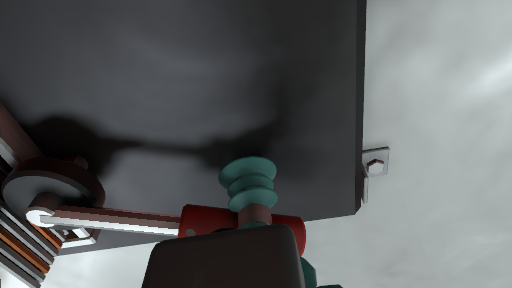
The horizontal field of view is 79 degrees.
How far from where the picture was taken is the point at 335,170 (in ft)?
0.47

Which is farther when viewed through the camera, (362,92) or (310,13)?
(362,92)

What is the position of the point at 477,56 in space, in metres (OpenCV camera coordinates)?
(0.094, -0.037, 0.132)

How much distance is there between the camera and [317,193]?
154mm

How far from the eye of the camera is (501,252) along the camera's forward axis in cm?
23.0

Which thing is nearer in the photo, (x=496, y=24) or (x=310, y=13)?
(x=310, y=13)

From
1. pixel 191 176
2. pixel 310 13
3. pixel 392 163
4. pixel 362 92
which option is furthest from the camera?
pixel 392 163

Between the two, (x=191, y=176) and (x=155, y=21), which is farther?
(x=191, y=176)

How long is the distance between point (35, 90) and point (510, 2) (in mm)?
182

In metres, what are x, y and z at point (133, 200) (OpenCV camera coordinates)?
(-0.061, 0.028, 0.154)

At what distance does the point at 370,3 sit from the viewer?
0.385 feet

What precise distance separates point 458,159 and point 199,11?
0.510ft

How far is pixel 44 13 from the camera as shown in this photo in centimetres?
9.8

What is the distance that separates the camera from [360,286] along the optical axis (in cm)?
25.8

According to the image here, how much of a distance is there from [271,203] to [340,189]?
46mm

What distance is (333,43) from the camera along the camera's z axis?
0.349 ft

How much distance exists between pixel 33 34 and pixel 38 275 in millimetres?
98

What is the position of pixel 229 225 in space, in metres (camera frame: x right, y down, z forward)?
(-0.010, 0.031, 0.119)

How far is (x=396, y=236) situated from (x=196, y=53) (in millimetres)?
185

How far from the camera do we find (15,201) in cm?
12.0

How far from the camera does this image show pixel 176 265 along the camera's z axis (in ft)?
0.20

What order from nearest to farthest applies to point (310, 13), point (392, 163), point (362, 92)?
point (310, 13), point (362, 92), point (392, 163)

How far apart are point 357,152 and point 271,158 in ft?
0.13
